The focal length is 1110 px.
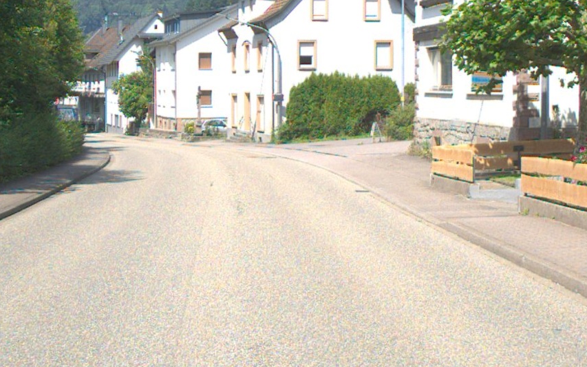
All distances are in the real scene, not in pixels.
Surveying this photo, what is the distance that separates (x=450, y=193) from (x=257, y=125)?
48.6 m

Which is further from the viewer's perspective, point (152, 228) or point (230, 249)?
point (152, 228)

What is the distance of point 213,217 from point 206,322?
889 cm

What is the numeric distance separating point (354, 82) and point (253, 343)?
56.8 m

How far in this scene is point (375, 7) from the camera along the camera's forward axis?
69.2m

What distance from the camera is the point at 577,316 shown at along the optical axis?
918 centimetres

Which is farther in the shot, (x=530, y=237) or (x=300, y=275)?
(x=530, y=237)

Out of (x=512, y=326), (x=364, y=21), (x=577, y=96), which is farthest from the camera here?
(x=364, y=21)

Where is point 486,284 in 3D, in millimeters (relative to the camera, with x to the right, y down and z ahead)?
(1874, 929, 10964)

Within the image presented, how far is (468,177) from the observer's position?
21682 mm

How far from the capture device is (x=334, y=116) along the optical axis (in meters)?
63.5

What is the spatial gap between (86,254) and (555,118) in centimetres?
1693

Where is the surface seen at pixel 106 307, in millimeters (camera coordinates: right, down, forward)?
(-1572, 989, 9362)

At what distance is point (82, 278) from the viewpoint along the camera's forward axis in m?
11.1

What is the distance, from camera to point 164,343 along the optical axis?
7775 mm

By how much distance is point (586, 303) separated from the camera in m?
9.80

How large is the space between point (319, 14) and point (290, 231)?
5345cm

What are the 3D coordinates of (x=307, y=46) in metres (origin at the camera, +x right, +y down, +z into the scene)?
(0.88, -8.04, 68.11)

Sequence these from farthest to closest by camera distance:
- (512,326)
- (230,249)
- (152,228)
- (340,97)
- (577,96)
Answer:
(340,97) → (577,96) → (152,228) → (230,249) → (512,326)

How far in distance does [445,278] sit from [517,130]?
54.8ft

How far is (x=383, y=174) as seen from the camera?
2999 cm

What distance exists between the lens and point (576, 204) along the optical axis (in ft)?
52.4

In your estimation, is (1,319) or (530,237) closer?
(1,319)
